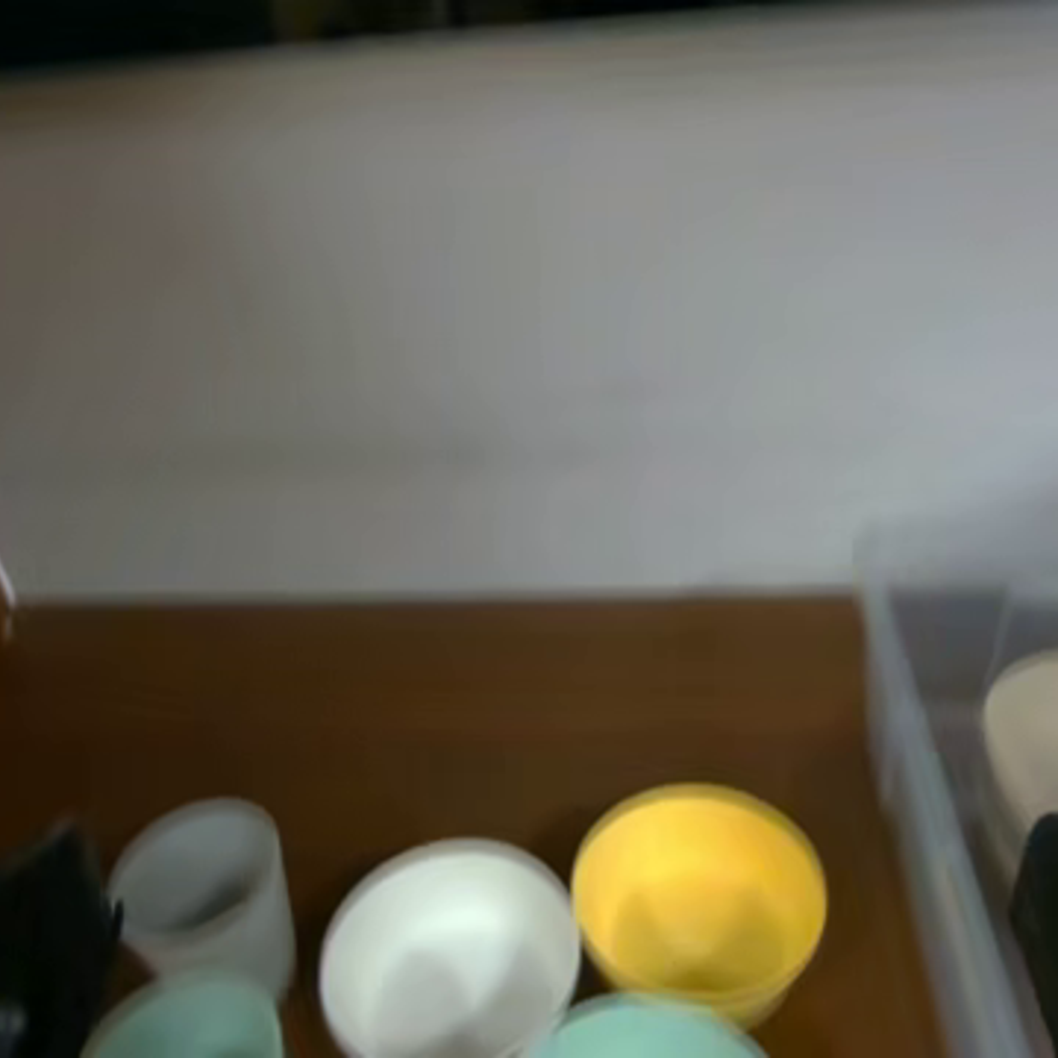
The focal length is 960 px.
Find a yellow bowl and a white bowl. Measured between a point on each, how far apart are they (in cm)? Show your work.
Yellow bowl: pixel (697, 880), depth ≈ 51.3 cm
White bowl: pixel (448, 953), depth ≈ 48.6 cm
Offset in the image plane ≈ 13.4 cm
Depth offset = 51.3 − 48.6 = 2.7 cm
Total distance = √(offset in the image plane² + depth offset²) = √(13.4² + 2.7²) = 13.7 cm
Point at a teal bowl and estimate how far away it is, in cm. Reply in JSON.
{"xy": [201, 1015], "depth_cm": 39.6}
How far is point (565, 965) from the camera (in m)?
0.44
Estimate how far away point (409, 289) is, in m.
0.62
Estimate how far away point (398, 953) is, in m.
0.48
